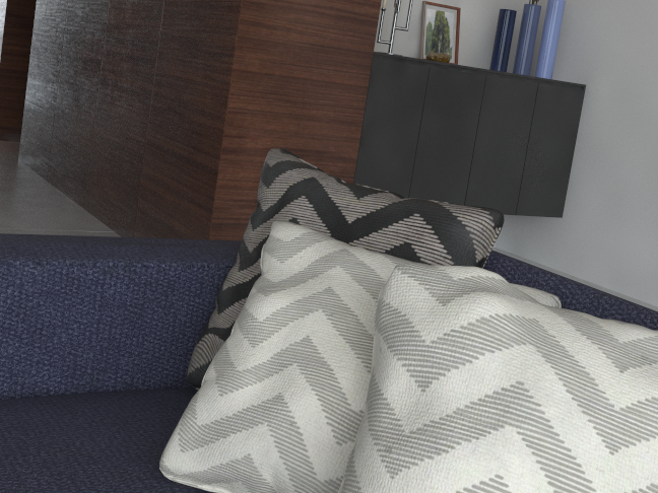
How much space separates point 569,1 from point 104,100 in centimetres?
214

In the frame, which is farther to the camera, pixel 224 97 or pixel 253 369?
pixel 224 97

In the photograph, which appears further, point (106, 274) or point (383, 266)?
point (106, 274)

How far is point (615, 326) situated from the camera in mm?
961

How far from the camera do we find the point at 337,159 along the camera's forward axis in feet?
10.6

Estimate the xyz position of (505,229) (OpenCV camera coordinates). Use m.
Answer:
(0.83, -0.08, 4.30)

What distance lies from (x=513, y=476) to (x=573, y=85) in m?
3.25

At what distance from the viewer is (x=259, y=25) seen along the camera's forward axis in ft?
9.66

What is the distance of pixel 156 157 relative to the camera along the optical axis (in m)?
3.47

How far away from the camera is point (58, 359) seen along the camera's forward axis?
4.43ft

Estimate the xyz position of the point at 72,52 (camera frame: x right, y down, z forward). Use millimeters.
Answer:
(-1325, -1001, 4496)

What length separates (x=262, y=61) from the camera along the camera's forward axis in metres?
2.98

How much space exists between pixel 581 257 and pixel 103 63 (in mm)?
2307

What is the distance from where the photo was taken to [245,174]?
306 centimetres

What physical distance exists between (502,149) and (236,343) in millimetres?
2723

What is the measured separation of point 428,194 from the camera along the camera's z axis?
11.6 feet

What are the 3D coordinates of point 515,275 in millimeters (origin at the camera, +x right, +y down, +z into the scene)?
(258, 38, 1277)

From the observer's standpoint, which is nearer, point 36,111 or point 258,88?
point 258,88

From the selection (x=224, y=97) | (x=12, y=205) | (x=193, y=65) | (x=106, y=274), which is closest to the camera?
(x=106, y=274)

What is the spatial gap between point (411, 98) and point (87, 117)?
5.58 feet

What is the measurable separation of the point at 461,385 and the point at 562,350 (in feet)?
0.35

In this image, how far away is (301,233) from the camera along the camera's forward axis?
1259mm

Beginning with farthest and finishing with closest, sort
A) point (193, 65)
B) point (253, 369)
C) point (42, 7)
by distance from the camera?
1. point (42, 7)
2. point (193, 65)
3. point (253, 369)
